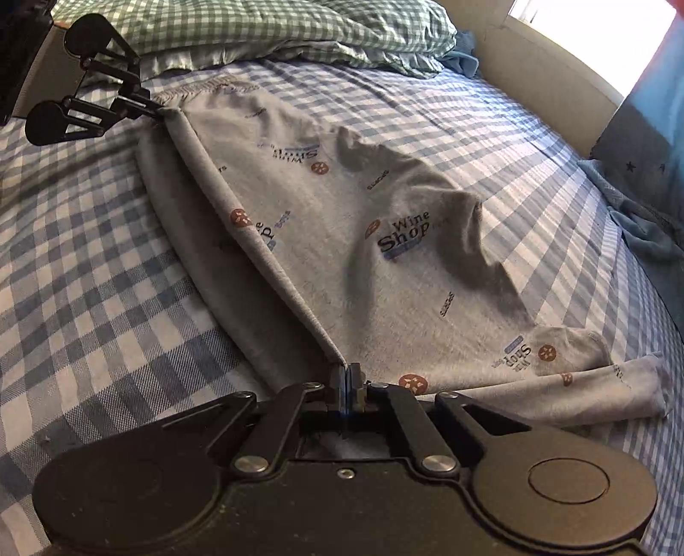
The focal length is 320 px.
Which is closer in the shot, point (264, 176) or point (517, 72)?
point (264, 176)

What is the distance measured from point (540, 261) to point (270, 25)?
1.741 ft

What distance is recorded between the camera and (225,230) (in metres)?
0.21

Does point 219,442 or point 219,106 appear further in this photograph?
point 219,106

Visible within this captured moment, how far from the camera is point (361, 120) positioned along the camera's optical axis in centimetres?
38.2

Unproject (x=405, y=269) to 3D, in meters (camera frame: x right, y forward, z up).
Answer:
(0.036, 0.196, 0.016)

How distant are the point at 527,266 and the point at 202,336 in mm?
318

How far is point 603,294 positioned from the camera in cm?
34.6

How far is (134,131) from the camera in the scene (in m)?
0.26

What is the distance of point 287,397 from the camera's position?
0.293ft

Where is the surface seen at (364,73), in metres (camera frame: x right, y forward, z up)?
(0.035, 0.511, 0.429)

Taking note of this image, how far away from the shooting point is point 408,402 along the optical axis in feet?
0.28

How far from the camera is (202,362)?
0.17 meters

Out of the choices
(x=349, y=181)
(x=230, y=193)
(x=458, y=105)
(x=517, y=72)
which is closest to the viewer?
(x=230, y=193)

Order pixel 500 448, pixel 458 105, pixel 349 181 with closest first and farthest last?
pixel 500 448
pixel 349 181
pixel 458 105

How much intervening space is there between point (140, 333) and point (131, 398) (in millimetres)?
42

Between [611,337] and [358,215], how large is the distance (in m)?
0.36

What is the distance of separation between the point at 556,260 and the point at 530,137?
46.8 centimetres

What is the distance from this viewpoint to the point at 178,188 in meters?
0.22

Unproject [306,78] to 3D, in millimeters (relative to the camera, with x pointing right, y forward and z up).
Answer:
(-64, 426, 348)

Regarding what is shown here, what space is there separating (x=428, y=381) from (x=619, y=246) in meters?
0.59

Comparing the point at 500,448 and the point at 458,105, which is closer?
the point at 500,448

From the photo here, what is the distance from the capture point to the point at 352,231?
0.21m
